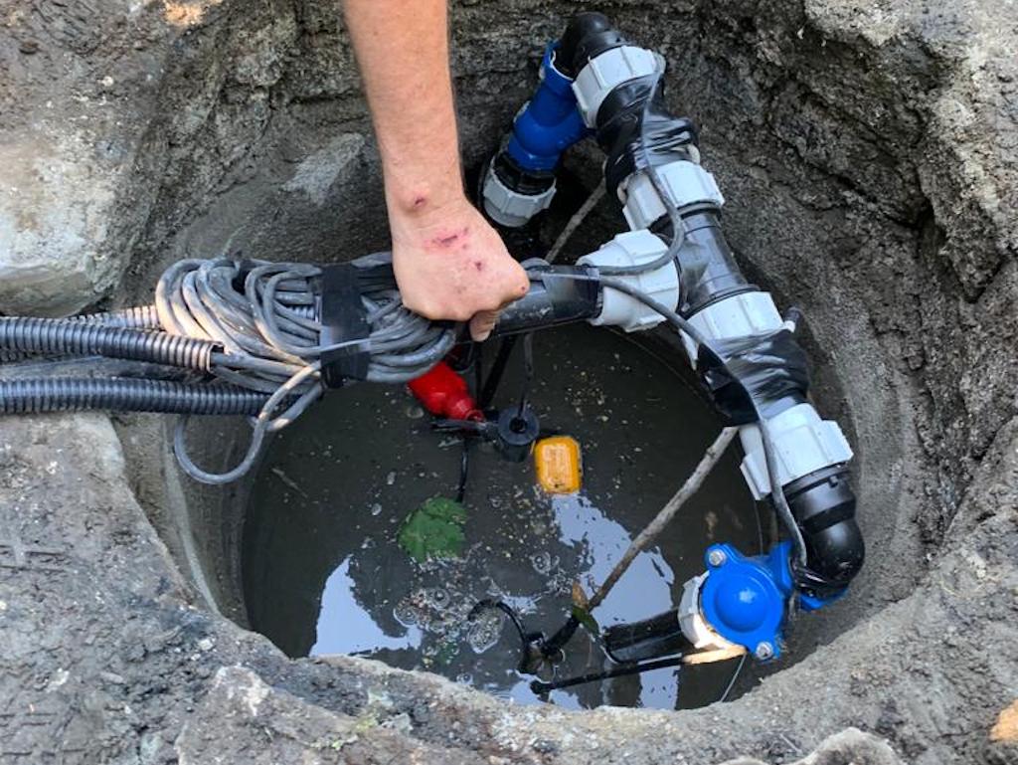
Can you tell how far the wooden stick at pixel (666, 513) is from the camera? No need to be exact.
1.3 metres
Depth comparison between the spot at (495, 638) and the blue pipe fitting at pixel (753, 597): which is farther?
the spot at (495, 638)
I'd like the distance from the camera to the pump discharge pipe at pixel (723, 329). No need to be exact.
1.2 metres
